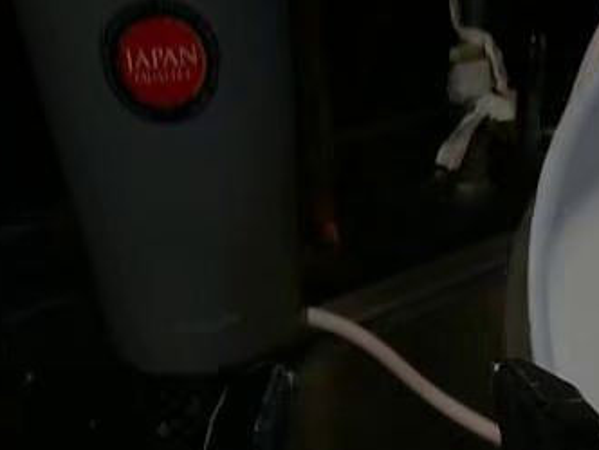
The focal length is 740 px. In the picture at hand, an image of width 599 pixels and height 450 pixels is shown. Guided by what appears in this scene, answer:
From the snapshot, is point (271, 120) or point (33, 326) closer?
point (271, 120)

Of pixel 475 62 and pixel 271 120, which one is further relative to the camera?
pixel 475 62

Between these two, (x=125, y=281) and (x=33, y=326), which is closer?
(x=125, y=281)

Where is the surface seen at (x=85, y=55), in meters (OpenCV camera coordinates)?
(-0.087, -0.068, 0.311)

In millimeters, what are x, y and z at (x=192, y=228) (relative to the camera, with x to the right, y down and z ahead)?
(-50, 2, 345)

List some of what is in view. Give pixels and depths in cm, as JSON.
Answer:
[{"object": "red label", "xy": [163, 62], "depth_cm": 31.1}]

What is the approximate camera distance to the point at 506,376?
0.335 ft

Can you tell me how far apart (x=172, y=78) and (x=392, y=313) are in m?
0.225

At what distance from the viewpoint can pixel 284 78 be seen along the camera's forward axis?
0.354 m

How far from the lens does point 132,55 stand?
12.13 inches

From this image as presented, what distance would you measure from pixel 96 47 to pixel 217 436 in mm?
254

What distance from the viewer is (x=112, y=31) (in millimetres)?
305

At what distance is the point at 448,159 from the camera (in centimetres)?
52.6

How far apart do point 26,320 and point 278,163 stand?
19.0 centimetres

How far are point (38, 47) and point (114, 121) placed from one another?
43 mm

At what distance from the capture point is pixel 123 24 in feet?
0.998

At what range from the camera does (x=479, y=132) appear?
53.0cm

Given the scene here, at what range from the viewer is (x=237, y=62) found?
1.062 feet
